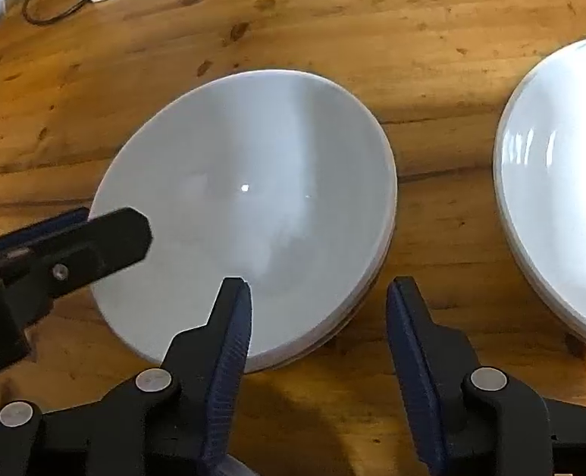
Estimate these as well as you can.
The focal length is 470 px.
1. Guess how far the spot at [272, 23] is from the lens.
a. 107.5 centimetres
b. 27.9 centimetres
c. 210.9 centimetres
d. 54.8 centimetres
b
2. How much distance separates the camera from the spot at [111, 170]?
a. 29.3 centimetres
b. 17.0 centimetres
b
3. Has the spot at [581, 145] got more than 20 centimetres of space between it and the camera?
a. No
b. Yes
a
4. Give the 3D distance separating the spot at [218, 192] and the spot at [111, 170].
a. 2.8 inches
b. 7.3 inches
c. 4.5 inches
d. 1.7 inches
d
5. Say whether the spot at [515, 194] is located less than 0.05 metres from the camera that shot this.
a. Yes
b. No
b
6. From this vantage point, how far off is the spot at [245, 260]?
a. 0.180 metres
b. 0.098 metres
a
